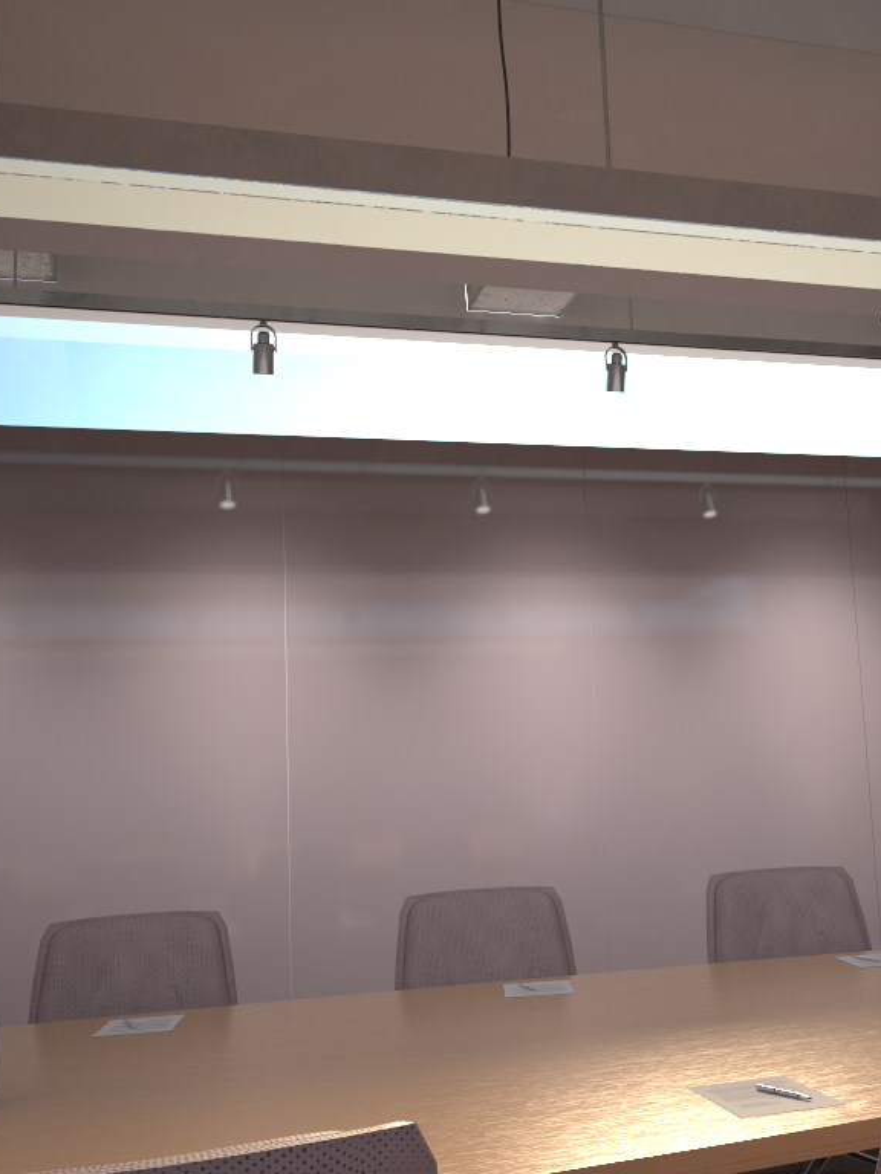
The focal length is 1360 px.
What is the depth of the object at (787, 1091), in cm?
207.9
